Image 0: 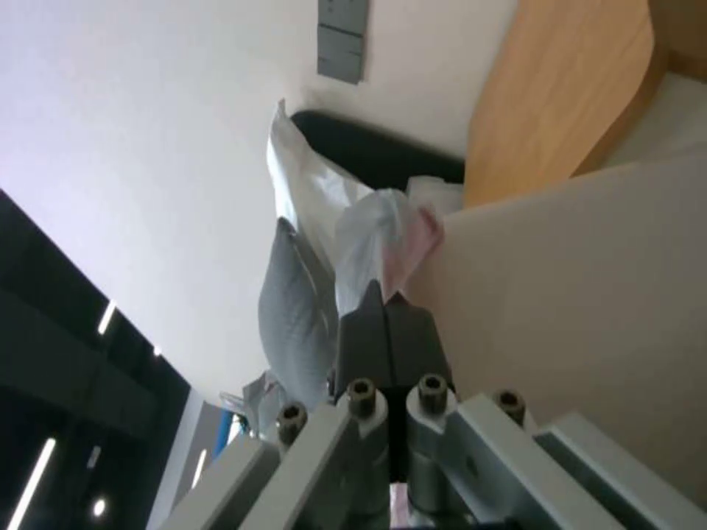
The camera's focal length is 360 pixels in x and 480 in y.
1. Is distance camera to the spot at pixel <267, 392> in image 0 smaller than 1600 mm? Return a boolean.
true
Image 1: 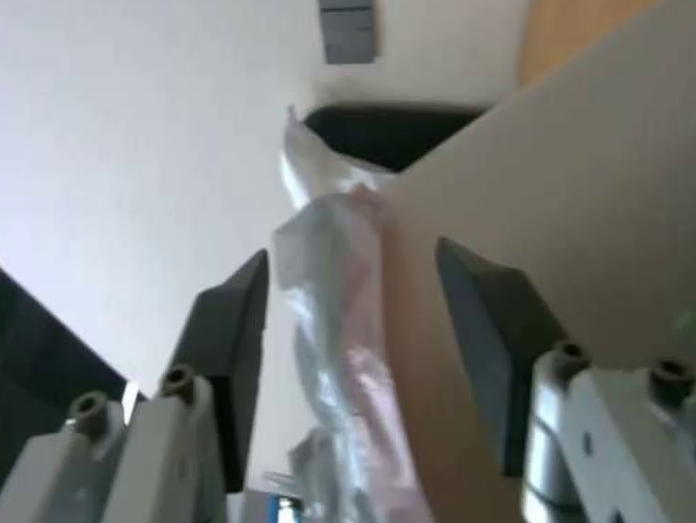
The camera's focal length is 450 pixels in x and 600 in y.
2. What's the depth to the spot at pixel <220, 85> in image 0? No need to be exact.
801 mm
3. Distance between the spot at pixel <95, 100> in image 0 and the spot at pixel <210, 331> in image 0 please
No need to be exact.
1095 mm
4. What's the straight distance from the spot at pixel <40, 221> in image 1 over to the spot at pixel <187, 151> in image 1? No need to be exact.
646 mm
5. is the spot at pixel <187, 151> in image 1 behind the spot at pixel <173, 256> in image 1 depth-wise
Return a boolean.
false
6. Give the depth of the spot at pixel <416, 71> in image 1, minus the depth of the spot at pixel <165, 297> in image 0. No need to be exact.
-1050 mm
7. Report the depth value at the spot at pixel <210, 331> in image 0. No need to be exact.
1846 mm
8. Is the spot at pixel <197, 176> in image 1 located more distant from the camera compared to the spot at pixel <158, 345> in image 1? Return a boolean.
false
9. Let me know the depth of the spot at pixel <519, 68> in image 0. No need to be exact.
494 mm
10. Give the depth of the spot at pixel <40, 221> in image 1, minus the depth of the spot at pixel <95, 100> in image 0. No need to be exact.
386 mm
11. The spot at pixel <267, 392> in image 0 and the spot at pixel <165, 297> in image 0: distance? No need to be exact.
1262 mm
